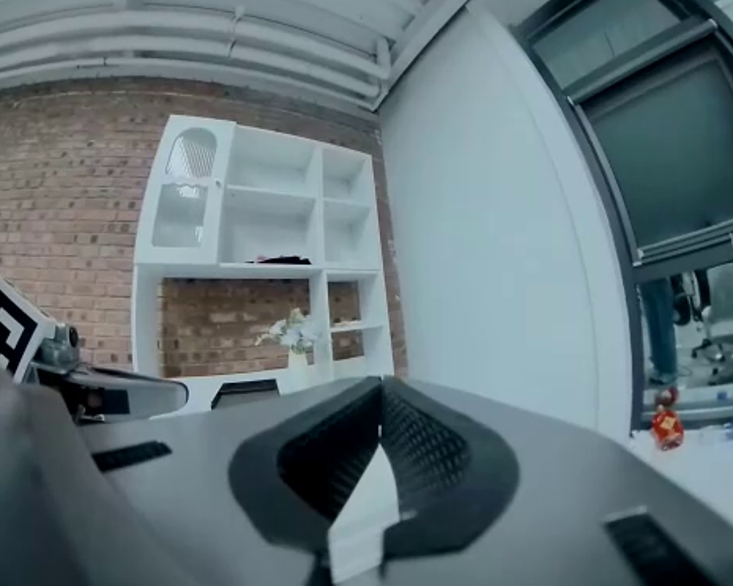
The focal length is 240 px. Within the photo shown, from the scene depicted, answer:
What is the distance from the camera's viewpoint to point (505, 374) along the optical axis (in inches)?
34.53

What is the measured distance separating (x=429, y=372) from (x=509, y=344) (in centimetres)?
52.1

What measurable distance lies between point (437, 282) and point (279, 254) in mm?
799

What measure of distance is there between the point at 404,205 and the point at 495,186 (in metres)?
0.63

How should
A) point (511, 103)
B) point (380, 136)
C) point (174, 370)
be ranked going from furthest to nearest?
point (380, 136), point (174, 370), point (511, 103)

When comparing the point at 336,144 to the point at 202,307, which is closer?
the point at 202,307

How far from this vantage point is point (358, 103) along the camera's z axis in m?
1.33

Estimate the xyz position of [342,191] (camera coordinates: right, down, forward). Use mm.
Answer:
(-143, -588, 1300)

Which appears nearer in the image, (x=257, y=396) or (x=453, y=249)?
(x=257, y=396)

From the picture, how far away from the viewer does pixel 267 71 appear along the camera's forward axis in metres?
1.00

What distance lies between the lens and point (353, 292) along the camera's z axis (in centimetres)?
133.0

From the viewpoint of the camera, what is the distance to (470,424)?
0.07 m

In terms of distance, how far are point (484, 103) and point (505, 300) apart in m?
0.90

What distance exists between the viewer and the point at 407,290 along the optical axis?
4.612 feet

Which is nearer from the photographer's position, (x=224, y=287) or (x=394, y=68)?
(x=224, y=287)

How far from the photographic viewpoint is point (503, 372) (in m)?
0.88

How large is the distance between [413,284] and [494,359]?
608mm

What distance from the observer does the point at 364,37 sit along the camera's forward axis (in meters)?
1.07

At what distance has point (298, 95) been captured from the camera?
49.55 inches

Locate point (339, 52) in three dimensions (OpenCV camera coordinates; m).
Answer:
(-0.173, -1.327, 0.933)

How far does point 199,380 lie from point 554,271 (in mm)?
1428

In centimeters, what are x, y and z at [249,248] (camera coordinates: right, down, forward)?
(-54.6, -19.8, 104.0)

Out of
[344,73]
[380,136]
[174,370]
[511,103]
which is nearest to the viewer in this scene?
[511,103]
